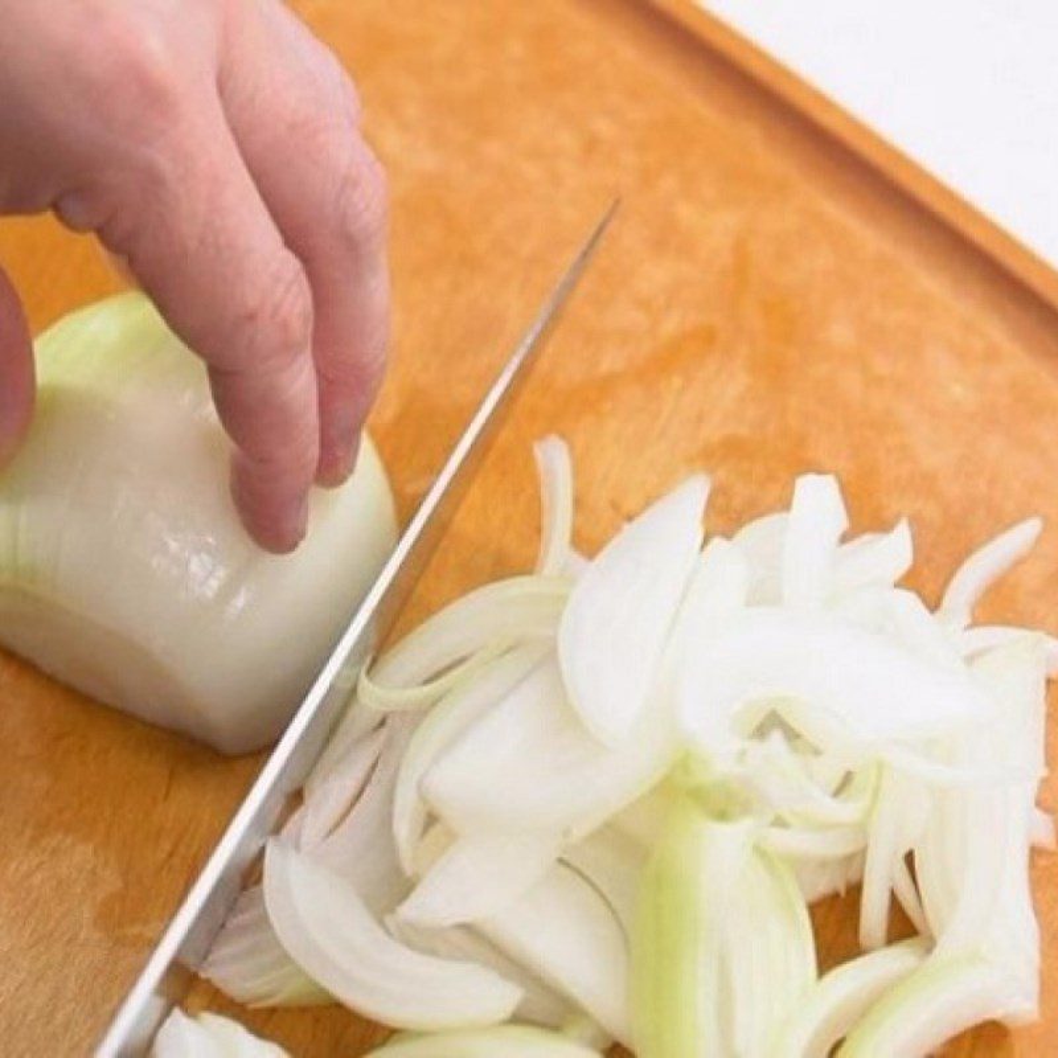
Q1. Estimate the depth separation of pixel column 1056, row 238 relative to pixel column 827, row 824. I need it in cm.
A1. Around 14.5 centimetres, I think.

Q2. Compute the depth of the sliced onion at pixel column 820, row 681 in camera coordinates. I need it in cm.
A2. I'd say 50.7 centimetres.

Q3. In the actual world, the sliced onion at pixel column 820, row 681 is how far from pixel column 117, row 364? I need it in cm.
A3. About 13.3 centimetres apart.

Q4. what's the real distance pixel column 1056, row 238 to pixel column 437, row 640
I need it in cm.
A4. It comes to 19.6 centimetres.

Q5. What is the distance between the camera and pixel column 117, row 364? I need it in cm.
A5. It's 51.9 centimetres away.

Q6. So how far away from us is pixel column 437, row 640 in this picture? I need it in cm.
A6. Close to 52.6 centimetres.

